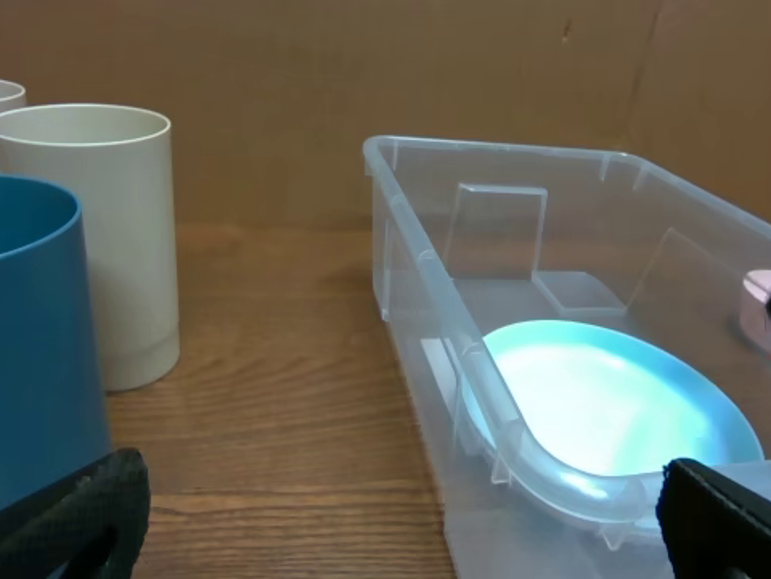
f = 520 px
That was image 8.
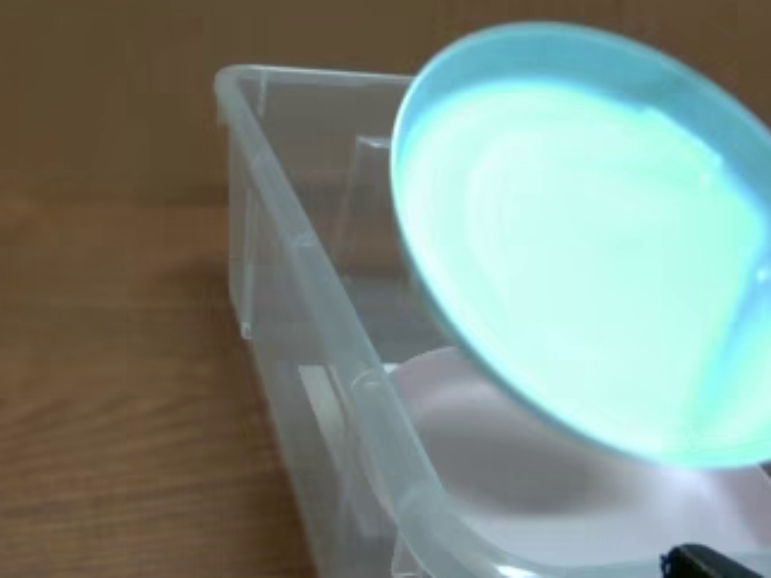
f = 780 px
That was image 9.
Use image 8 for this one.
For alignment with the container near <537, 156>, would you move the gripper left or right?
right

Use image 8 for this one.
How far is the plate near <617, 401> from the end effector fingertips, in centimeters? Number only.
30.6

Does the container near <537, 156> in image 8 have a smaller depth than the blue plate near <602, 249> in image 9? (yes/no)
No.

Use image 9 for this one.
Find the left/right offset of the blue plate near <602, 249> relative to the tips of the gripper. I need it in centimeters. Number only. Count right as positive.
+12.4

